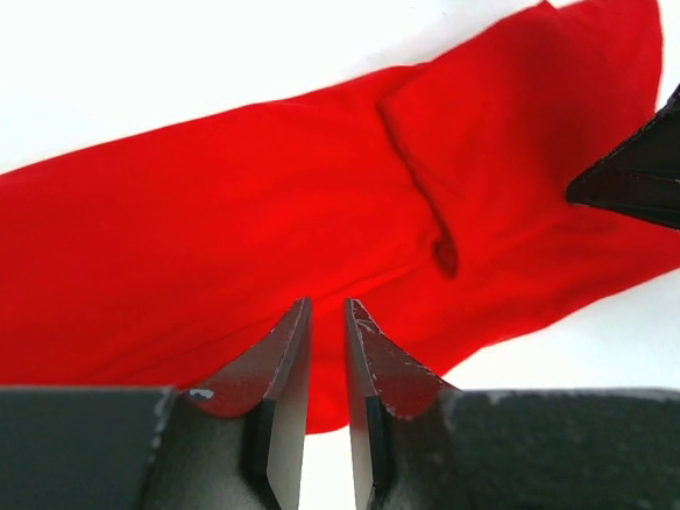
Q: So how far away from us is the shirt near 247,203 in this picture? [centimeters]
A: 24.4 cm
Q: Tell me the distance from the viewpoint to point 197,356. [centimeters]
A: 22.7 cm
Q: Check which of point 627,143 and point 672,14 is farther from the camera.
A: point 672,14
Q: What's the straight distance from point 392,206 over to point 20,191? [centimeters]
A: 19.2 cm
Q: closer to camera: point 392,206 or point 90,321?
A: point 90,321
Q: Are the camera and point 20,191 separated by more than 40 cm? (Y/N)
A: N
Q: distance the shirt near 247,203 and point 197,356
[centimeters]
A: 8.4 cm
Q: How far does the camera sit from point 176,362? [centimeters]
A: 22.4 cm
